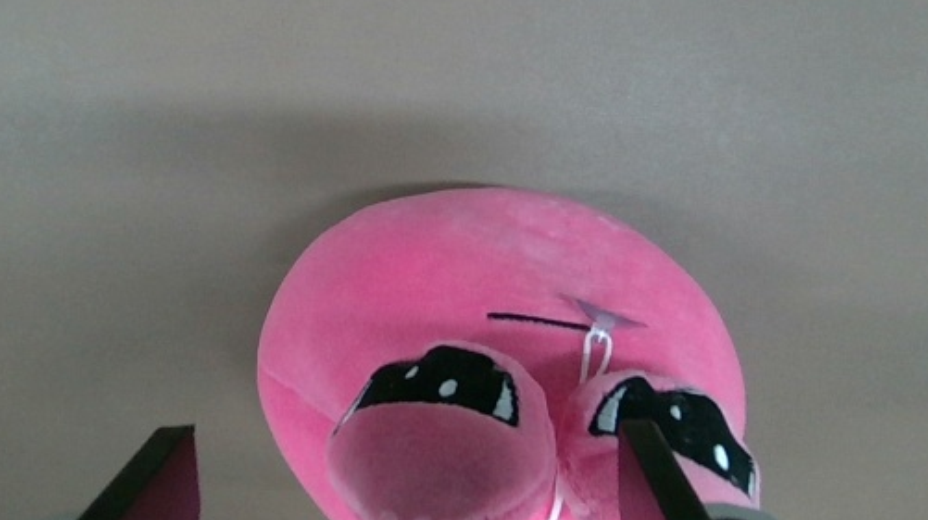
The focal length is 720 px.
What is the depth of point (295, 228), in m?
0.35
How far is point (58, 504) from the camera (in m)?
0.36
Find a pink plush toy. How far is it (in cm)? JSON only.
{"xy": [462, 343], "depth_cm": 22.1}
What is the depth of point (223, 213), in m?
0.35
